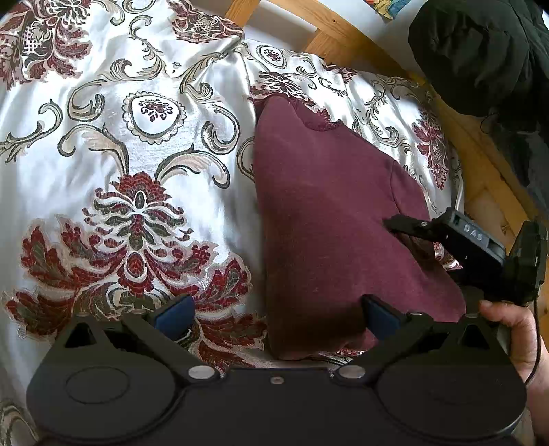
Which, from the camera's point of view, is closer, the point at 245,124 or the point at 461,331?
the point at 461,331

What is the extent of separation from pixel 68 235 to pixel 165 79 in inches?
8.44

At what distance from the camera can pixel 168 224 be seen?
0.171 m

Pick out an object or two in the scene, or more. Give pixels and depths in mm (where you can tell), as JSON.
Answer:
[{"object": "maroon garment", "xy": [326, 213]}, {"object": "black garment", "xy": [480, 58]}, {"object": "patterned bedspread", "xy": [137, 172], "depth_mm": 175}]

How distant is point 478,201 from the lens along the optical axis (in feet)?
1.503

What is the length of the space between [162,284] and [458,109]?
566 mm

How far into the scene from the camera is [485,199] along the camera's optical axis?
444 millimetres

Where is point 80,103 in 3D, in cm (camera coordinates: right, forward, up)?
(-18.2, 16.0, 12.3)

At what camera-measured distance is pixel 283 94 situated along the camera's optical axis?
11.47 inches

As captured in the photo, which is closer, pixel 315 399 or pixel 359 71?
pixel 315 399

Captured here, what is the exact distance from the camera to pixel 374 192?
26.2cm

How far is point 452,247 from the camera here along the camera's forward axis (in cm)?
20.2

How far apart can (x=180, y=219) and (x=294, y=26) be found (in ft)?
1.623

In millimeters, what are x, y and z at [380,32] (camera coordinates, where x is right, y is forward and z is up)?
(266, 468, 529)

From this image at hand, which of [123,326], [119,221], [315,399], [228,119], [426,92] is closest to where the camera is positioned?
[315,399]

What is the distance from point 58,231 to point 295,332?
164 mm

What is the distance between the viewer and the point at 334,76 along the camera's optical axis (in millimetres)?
424

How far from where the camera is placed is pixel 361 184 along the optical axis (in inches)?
10.17
